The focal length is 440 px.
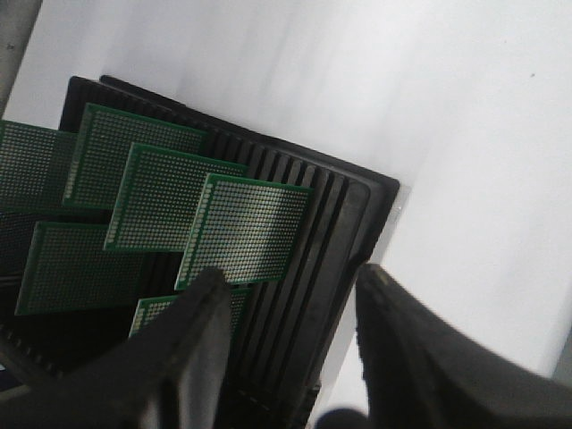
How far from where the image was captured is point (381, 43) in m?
0.286

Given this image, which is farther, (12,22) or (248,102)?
(12,22)

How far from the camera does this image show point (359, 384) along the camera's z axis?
0.273 m

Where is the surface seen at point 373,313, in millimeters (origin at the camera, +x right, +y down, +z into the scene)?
(20, 28, 104)

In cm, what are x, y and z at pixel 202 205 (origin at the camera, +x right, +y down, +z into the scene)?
(-4.0, 0.5, 20.7)

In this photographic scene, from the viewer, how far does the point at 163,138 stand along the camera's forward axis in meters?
0.275

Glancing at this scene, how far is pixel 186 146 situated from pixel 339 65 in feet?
0.378

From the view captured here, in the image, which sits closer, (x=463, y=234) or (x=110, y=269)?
(x=463, y=234)

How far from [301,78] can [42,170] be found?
0.611 feet

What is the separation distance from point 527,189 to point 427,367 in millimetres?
203

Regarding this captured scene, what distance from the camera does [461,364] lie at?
72 millimetres

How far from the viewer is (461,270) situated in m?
0.254

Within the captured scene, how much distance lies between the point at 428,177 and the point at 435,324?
0.192 metres

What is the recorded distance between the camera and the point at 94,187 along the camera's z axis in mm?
256

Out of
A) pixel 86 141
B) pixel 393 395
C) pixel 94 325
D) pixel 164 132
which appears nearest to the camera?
pixel 393 395

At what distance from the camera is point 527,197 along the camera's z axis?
9.60 inches

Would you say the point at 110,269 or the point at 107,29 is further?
the point at 107,29

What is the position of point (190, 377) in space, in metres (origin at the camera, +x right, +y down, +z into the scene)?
(-0.018, 0.034, 0.082)

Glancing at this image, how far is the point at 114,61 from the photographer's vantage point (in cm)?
37.8

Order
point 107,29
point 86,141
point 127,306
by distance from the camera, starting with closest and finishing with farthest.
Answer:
point 86,141 → point 127,306 → point 107,29

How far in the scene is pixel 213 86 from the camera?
335 millimetres

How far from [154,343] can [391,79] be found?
0.242 meters
